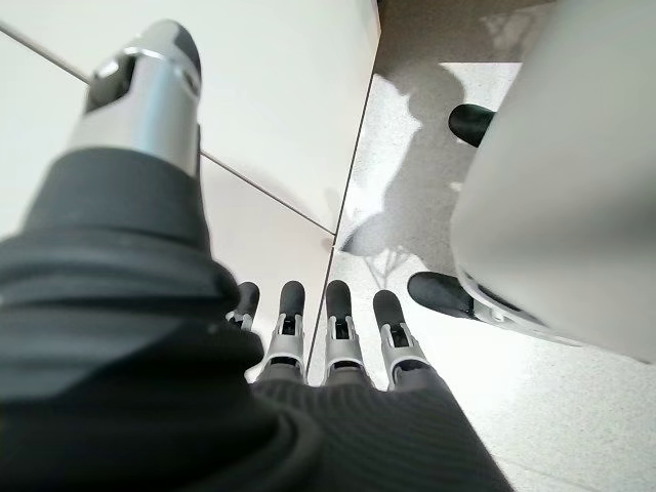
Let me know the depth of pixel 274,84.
around 312 millimeters

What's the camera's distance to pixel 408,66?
around 684 millimeters

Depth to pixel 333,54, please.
around 439 millimeters

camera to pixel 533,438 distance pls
around 543 millimeters

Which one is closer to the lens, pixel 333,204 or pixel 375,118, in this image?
pixel 333,204

